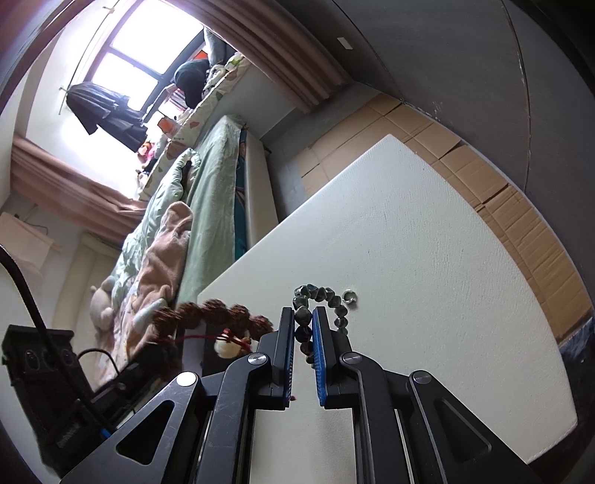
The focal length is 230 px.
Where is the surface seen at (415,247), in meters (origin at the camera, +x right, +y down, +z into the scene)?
(0.098, -0.007, 0.178)

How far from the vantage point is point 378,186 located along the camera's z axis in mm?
229

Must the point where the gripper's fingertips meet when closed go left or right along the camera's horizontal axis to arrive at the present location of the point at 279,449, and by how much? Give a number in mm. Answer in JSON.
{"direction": "left", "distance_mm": 24}

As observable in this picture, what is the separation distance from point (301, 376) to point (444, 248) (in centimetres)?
17.6

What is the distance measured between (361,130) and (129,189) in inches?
81.33

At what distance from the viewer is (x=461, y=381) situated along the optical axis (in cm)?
11.2

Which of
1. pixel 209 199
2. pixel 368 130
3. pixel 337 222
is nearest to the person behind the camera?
pixel 337 222

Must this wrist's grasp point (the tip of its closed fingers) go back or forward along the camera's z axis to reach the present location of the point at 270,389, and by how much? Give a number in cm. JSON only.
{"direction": "back", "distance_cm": 6.0}

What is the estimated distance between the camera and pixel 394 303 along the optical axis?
6.85 inches

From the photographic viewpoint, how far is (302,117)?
145.4cm

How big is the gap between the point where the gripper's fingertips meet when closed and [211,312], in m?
0.058

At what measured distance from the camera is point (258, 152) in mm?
1272

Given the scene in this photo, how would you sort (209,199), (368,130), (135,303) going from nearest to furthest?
(135,303) → (209,199) → (368,130)

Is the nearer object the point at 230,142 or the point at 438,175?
the point at 438,175

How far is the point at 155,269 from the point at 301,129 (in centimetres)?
130.6

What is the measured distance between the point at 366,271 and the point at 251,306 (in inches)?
6.57

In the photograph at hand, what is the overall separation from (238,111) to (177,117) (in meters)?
0.987

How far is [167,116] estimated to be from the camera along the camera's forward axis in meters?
1.300

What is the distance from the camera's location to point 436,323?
14.3cm

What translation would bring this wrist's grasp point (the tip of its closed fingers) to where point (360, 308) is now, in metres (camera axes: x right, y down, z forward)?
(0.052, 0.009, 0.065)

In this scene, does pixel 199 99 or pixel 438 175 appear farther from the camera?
pixel 199 99

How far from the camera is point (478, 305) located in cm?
12.4

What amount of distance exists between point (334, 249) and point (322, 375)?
0.579ft

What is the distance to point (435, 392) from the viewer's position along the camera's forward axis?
0.182ft

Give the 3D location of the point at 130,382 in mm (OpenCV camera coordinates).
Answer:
(-100, 74, 91)

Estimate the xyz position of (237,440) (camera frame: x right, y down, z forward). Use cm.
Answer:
(-1.6, 4.6, 4.2)

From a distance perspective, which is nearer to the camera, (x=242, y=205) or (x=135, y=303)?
(x=135, y=303)
